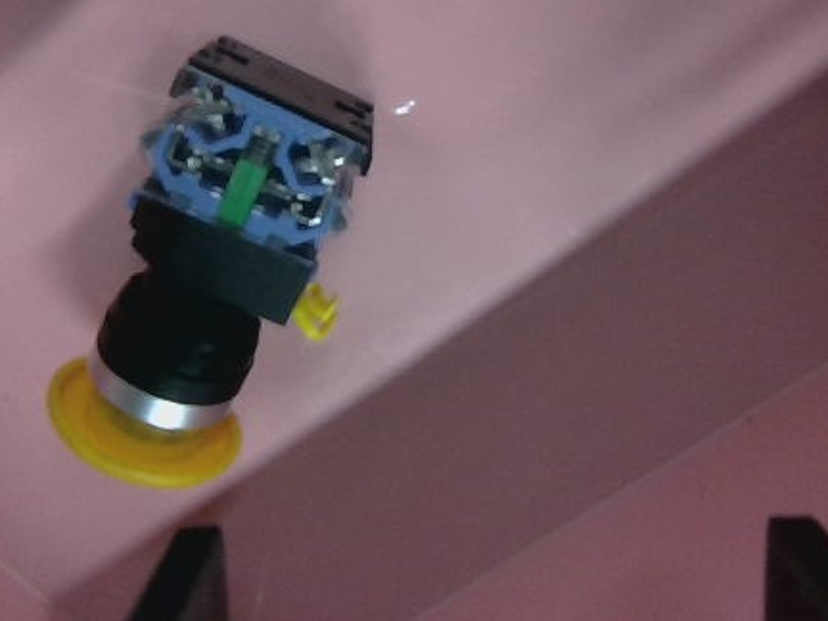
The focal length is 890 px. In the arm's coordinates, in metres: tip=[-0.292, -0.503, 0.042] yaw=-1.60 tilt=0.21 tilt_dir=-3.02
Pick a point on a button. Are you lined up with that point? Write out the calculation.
Button: at (219, 265)
Going straight down, the gripper lands at: (471, 421)
Gap right in the image: about -0.045 m
Gap up in the image: about 0.051 m
Image right, in the arm's axes = (cos(yaw), sin(yaw)) = (cos(-1.60), sin(-1.60)) = (-0.029, -1.000)
Image up, in the arm's axes = (-sin(yaw), cos(yaw)) = (1.000, -0.029)
Move = gap right * image right + gap up * image up = -0.045 * (-0.029, -1.000) + 0.051 * (1.000, -0.029) = (0.052, 0.044) m
New position = tip + move = (-0.292, -0.503) + (0.052, 0.044) = (-0.240, -0.459) m
Length of the move = sqrt(0.052^2 + 0.044^2) = 0.068 m
Lined up (within 0.02 m)? 0.068 >= 0.02, so no
